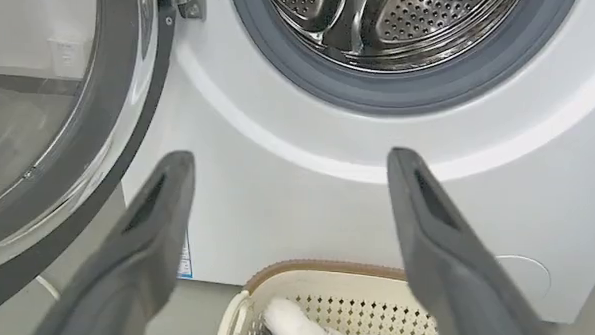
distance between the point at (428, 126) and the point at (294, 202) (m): 0.181
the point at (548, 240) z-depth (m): 0.581
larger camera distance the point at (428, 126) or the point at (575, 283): point at (575, 283)
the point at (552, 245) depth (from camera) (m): 0.584
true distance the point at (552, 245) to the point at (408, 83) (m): 0.267
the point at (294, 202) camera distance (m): 0.593
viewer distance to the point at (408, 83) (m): 0.527
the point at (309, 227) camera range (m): 0.612
